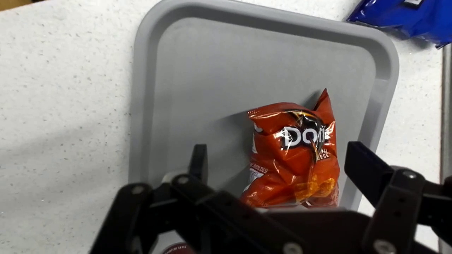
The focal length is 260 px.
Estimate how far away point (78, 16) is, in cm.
23.7
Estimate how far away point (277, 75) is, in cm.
29.5
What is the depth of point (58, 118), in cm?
25.8
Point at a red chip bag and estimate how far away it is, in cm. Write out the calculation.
Pixel: (294, 165)
Opposite edges: (289, 102), (290, 203)
Span in pixels = sqrt((290 - 289)^2 + (203 - 102)^2) = 101 px
True span ≈ 10.3 cm
Depth = focal length * true span / span in pixels = 260 * 10.3 / 101 = 26.5 cm
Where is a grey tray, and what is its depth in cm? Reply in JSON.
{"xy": [233, 56], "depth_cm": 27.8}
